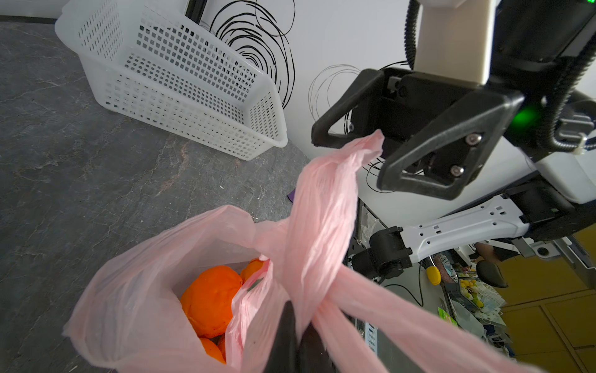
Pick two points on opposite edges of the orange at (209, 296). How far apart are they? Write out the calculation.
Physical size ≈ 5.9 cm
Edge pixels: (193, 282), (231, 317)
Apparent size = √((231 − 193)² + (317 − 282)²) = 52 px
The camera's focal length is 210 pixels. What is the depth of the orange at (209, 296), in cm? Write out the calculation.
Depth = focal length × physical size ÷ apparent size = 210 × 5.9 ÷ 52 = 23.8 cm
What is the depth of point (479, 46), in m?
0.126
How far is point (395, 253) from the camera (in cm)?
43.6
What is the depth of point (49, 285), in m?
0.209
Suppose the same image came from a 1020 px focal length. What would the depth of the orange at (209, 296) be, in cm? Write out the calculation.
Depth = focal length × physical size ÷ apparent size = 1020 × 5.9 ÷ 52 = 115.7 cm
